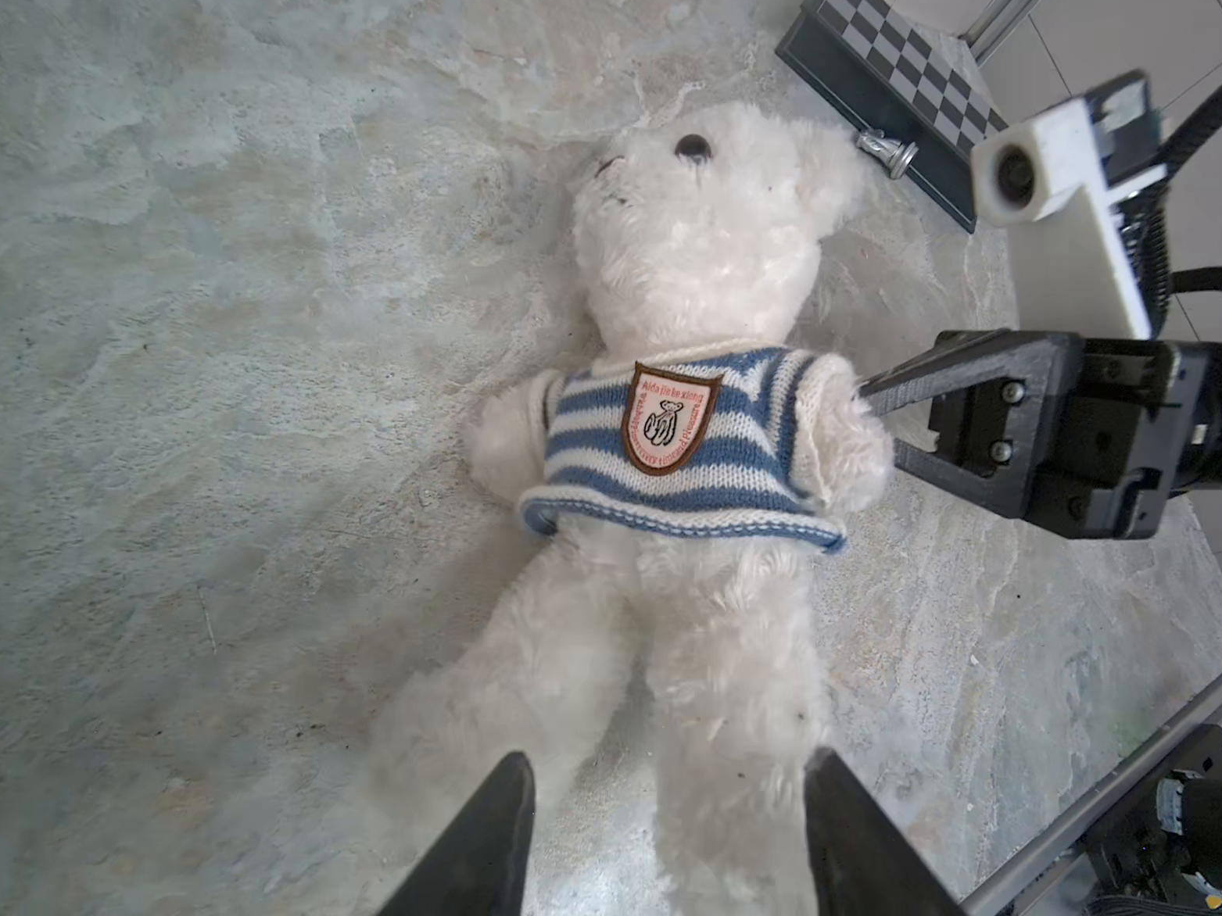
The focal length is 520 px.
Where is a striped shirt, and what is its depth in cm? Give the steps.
Location: (755, 473)
Opposite edges: (681, 537), (691, 359)
Apparent span = √((691 - 681)² + (537 - 359)²) = 178 px
Actual span ≈ 6.4 cm
Distance from the camera = focal length · actual span / apparent span = 520 · 6.4 / 178 = 18.7 cm
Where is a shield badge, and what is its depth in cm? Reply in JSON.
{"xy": [668, 416], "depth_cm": 19.0}
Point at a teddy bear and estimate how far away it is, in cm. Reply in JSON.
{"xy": [699, 246], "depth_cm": 21.9}
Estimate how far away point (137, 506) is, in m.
0.199
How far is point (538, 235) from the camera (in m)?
0.309
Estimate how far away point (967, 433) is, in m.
0.219
